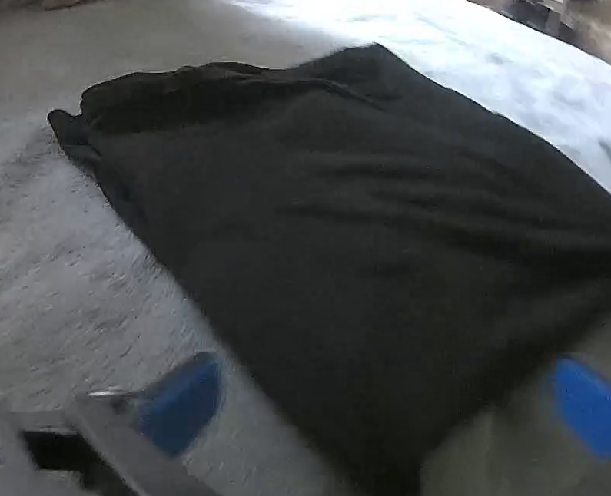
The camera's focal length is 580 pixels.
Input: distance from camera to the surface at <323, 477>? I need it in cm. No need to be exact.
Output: About 18 centimetres from the camera.
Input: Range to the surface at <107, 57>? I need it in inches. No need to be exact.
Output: The surface at <107, 57> sits about 18 inches away.
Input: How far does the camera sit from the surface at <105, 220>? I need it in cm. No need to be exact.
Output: Close to 27 centimetres.
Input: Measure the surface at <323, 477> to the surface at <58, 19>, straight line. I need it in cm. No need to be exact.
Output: I get 54 centimetres.
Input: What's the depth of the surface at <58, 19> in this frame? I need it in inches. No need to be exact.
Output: Depth: 21 inches.
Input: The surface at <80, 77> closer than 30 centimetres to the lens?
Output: No.
